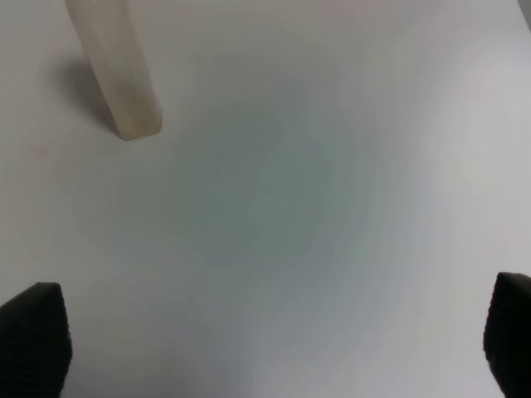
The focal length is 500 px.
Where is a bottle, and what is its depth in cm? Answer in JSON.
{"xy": [117, 75], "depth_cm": 41.4}
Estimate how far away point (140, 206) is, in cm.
41.8
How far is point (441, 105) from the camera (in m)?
0.50
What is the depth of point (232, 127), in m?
0.47
